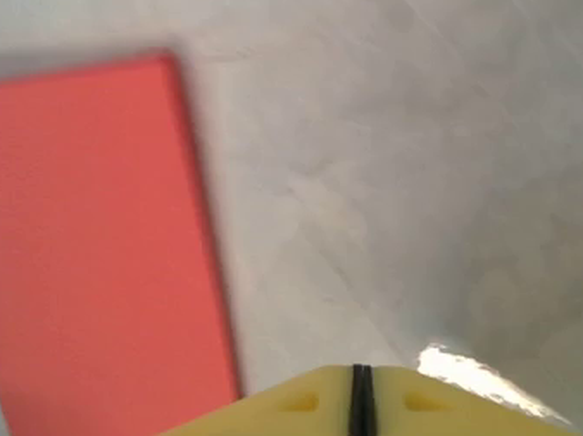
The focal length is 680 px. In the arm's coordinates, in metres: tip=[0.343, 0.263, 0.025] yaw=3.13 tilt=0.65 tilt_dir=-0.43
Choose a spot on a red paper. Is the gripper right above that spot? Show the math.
Red paper: at (62, 178)
Where the gripper would land: (415, 356)
Offset right in the picture ≈ -0.079 m
Offset up in the picture ≈ 0.018 m
Picture right, in the arm's axes = (cos(yaw), sin(yaw)) = (cos(3.13), sin(3.13)) = (-1.000, 0.012)
Picture up, in the arm's axes = (-sin(yaw), cos(yaw)) = (-0.012, -1.000)
Move = offset right × picture right + offset up × picture up = -0.079 × (-1.000, 0.012) + 0.018 × (-0.012, -1.000) = (0.079, -0.019) m
New position = tip + move = (0.343, 0.263) + (0.079, -0.019) = (0.422, 0.244) m
Length of the move = √(0.079² + (-0.019)²) = 0.081 m
Lined up (within 0.02 m)? 0.081 ≥ 0.02, so no
